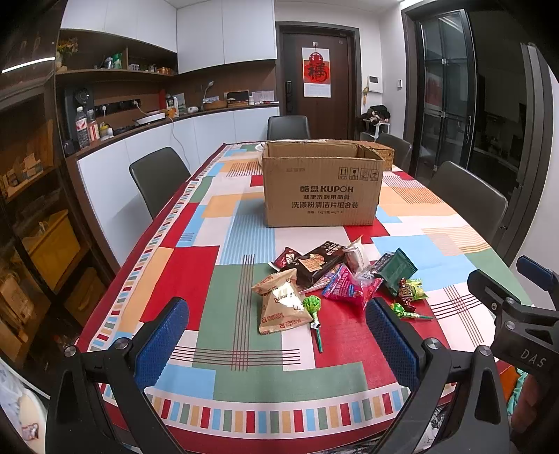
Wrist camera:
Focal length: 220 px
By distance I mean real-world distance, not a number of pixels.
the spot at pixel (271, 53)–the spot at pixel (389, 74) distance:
131 cm
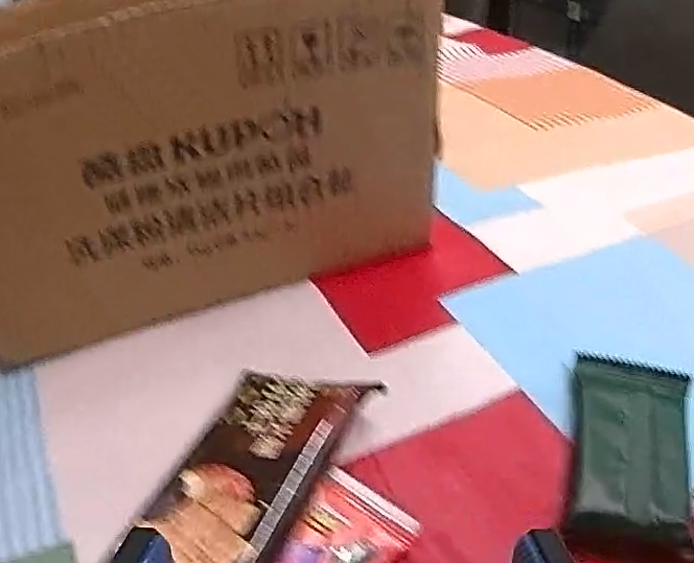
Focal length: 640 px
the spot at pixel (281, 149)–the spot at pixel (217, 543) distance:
17 cm
